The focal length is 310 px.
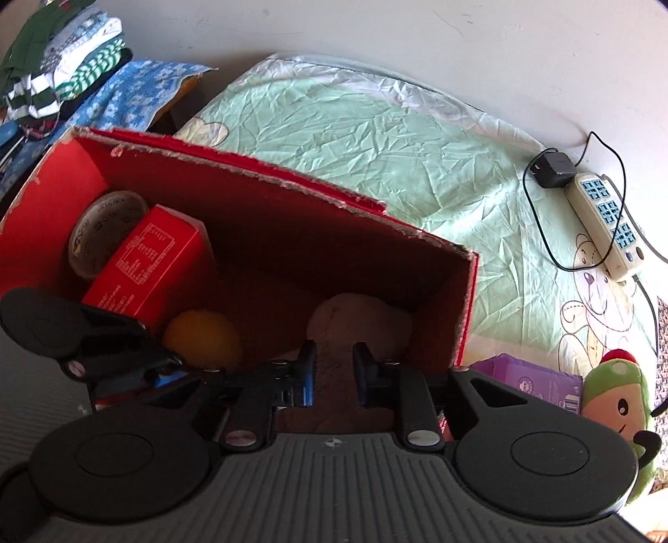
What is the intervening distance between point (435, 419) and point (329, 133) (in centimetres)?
35.0

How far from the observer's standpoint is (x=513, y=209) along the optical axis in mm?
334

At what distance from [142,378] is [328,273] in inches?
5.38

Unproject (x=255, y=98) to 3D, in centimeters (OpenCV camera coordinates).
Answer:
(-10.6, -23.2, 36.5)

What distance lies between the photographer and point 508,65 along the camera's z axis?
318 millimetres

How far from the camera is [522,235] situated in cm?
31.9

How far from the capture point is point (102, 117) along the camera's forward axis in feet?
1.137

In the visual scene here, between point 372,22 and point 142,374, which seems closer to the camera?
point 142,374

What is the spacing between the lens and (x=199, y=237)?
191mm

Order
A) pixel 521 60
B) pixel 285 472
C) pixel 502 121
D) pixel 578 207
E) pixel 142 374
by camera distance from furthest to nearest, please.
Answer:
1. pixel 502 121
2. pixel 578 207
3. pixel 521 60
4. pixel 142 374
5. pixel 285 472

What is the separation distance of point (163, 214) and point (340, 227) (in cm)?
12.2

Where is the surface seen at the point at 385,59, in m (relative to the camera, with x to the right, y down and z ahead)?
(0.078, -0.325, 0.394)

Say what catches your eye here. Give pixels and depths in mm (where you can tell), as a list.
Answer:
- orange ball (205, 338): 185 mm
- pink bear (358, 321)
- red box (467, 292): 133 mm

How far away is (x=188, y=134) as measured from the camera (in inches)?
12.92

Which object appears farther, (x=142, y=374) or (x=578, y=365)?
(x=578, y=365)

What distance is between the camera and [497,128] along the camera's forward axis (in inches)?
15.05

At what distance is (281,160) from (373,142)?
0.113 metres

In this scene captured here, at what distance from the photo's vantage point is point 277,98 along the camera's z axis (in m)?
0.370
